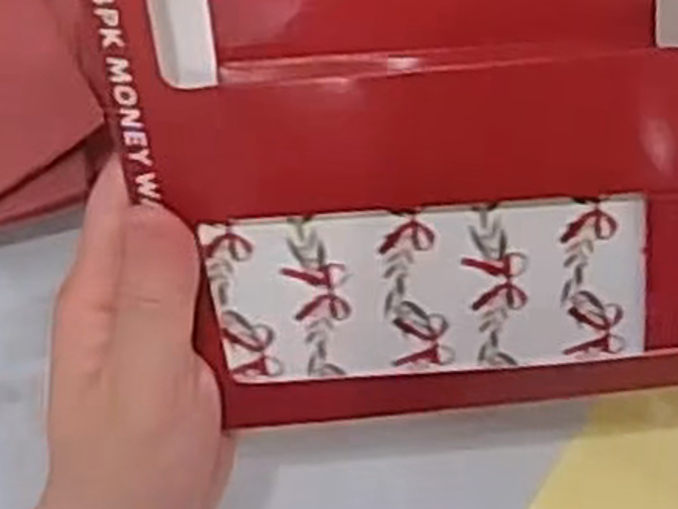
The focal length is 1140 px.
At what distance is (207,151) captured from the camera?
322mm

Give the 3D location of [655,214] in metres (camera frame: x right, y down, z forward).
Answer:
(0.089, -0.011, 0.309)

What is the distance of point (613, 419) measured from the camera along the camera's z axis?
17.08 inches

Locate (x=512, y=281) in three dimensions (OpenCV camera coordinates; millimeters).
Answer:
(51, 8, 329)

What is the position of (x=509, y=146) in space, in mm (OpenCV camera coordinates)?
(50, -32, 332)

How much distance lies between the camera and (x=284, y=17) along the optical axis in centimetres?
32.2

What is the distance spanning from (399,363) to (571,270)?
6.2cm

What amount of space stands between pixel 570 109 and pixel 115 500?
0.177m

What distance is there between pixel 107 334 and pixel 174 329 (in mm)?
21

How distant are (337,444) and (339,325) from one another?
0.367ft

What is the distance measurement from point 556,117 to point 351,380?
104mm

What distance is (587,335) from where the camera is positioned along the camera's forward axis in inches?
13.27

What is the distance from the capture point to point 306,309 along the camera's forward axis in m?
0.341

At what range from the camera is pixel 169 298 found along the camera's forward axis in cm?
33.2

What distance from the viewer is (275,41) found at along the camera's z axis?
1.063ft

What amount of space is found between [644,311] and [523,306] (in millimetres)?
36

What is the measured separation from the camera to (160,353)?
335mm

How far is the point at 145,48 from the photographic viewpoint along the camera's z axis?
307mm
